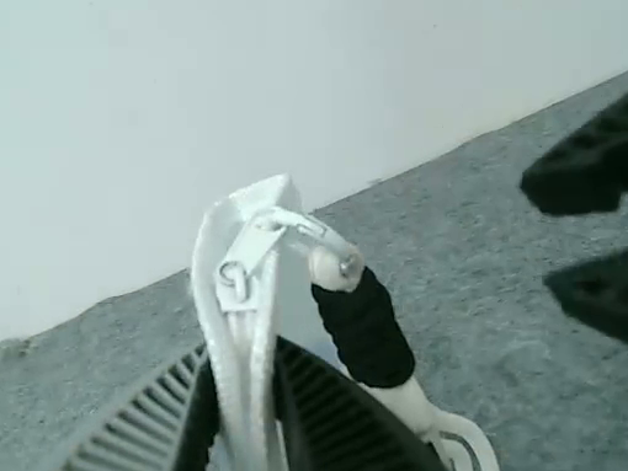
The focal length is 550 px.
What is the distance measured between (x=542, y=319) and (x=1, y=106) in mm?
439

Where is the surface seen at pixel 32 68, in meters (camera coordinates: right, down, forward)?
(-0.228, -0.136, 0.445)

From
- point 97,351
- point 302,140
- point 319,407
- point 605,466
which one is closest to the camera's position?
point 319,407

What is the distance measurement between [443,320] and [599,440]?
10.6 centimetres

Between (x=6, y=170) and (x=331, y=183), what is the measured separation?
30.5 centimetres

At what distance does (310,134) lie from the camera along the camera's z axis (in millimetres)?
549

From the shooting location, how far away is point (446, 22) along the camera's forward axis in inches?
20.84

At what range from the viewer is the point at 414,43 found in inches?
20.90

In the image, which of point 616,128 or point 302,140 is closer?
point 616,128

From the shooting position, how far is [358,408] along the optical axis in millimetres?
92

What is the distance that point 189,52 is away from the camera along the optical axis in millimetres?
475

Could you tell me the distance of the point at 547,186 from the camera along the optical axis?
0.105 metres

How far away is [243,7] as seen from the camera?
0.470m

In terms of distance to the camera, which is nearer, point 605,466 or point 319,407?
point 319,407

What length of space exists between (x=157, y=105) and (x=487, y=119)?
0.334m

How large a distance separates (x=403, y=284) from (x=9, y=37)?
1.171 feet

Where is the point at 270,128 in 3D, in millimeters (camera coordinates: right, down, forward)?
(-42, -102, 533)

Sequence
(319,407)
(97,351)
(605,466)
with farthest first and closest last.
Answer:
(97,351), (605,466), (319,407)

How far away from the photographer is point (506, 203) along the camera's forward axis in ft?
1.367

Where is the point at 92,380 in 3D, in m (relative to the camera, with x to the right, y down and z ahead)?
(-0.163, 0.107, 0.401)

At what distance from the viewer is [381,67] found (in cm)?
53.4

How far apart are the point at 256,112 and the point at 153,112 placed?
0.094 m
